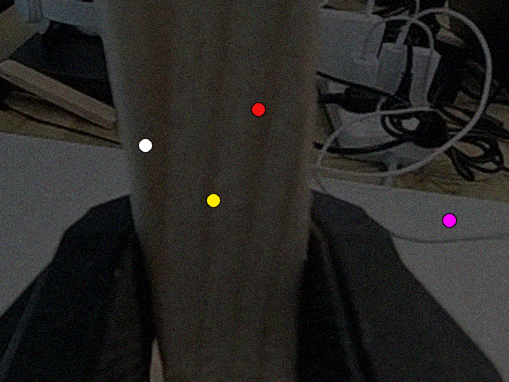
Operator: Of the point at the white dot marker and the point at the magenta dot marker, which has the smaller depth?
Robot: The point at the white dot marker.
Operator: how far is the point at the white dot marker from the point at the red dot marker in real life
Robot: 1.5 cm.
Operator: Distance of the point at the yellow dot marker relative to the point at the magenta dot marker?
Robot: 43.4 cm.
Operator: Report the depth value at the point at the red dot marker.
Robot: 6.6 cm.
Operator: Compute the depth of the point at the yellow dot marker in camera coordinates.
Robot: 7.1 cm.
